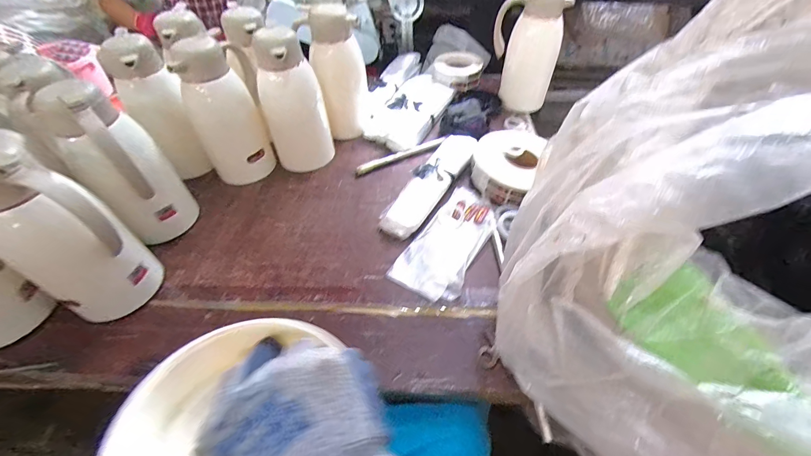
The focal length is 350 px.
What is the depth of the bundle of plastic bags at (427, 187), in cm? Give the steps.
Edge pixels: (466, 135), (389, 235)
Real size ≈ 27.3 cm
Apparent size = √((466 - 389)² + (235 - 135)²) = 126 px
Distance = focal length · real size / apparent size = 350 · 27.3 / 126 = 75.8 cm
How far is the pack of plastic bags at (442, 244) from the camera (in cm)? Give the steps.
Edge pixels: (487, 202), (413, 291)
Real size ≈ 22.3 cm
Apparent size = √((487 - 413)² + (291 - 202)²) = 116 px
Distance = focal length · real size / apparent size = 350 · 22.3 / 116 = 67.3 cm
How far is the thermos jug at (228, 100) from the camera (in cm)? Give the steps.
Edge pixels: (188, 38), (260, 180)
Real size ≈ 34.3 cm
Apparent size = √((260 - 188)² + (180 - 38)²) = 159 px
Distance = focal length · real size / apparent size = 350 · 34.3 / 159 = 75.5 cm
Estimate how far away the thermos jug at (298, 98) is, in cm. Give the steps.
Edge pixels: (274, 25), (310, 171)
Real size ≈ 33.4 cm
Apparent size = √((310 - 274)² + (171 - 25)²) = 150 px
Distance = focal length · real size / apparent size = 350 · 33.4 / 150 = 77.9 cm
